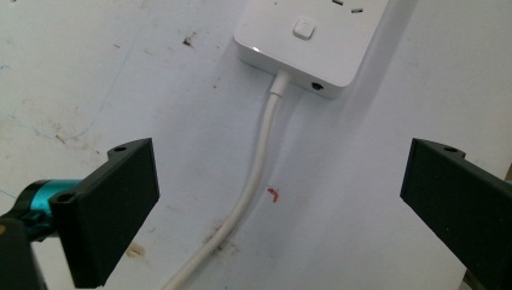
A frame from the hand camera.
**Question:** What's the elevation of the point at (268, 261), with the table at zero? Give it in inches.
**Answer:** About 0.0 inches.

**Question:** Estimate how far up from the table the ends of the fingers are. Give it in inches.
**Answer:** About 3.3 inches.

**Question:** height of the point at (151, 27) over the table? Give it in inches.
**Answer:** About 0.0 inches.

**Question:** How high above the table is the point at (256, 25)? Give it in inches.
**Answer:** About 1.1 inches.

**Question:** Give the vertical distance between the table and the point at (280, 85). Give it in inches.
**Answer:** About 0.7 inches.

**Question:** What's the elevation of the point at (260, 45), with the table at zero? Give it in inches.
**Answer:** About 1.1 inches.

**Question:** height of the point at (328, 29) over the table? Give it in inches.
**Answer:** About 1.1 inches.

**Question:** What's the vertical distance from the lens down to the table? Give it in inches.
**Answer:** About 7.8 inches.

